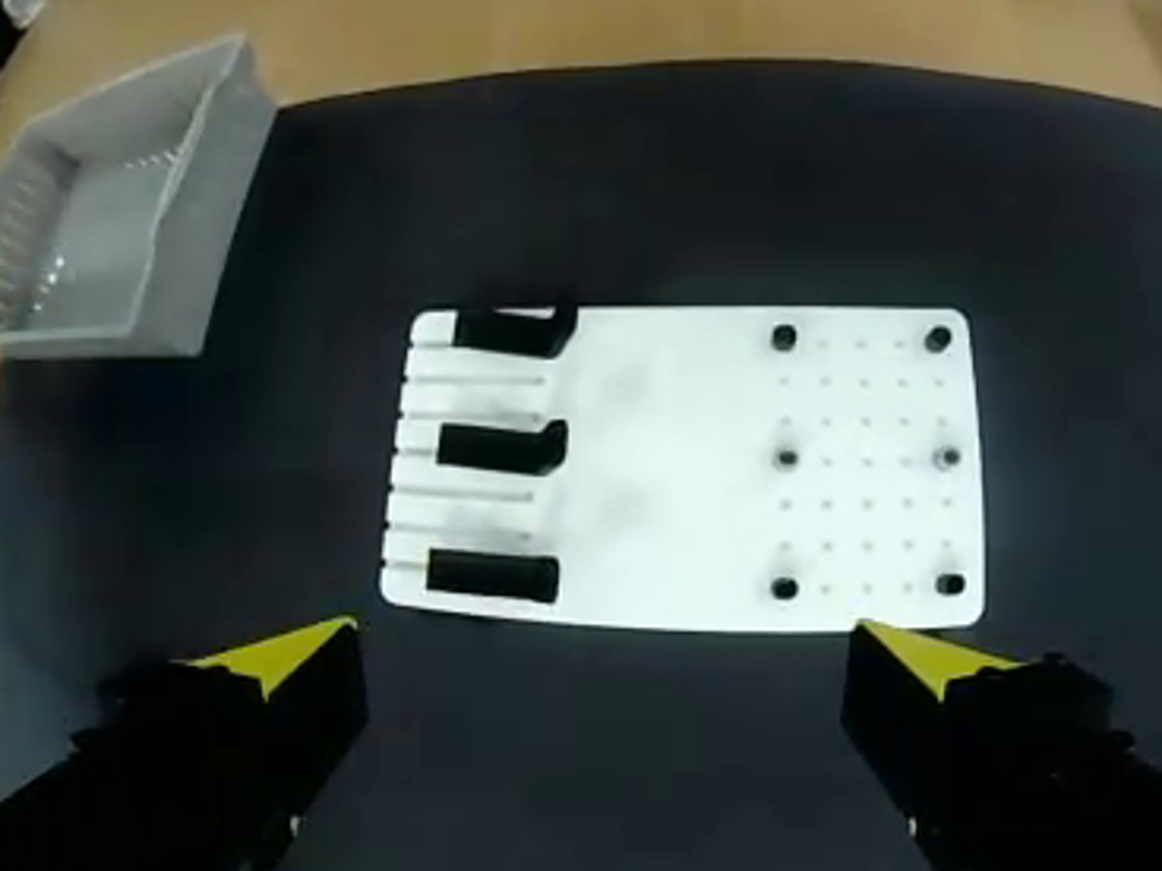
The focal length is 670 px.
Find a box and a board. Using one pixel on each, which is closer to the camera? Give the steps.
Box: pixel (108, 200), depth ≈ 46.0 cm
Board: pixel (689, 468), depth ≈ 31.5 cm
Compare the depths: 31.5 < 46.0
Closer: board
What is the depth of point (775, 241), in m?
0.349
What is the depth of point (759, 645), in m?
0.291
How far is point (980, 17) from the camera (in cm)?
127.4
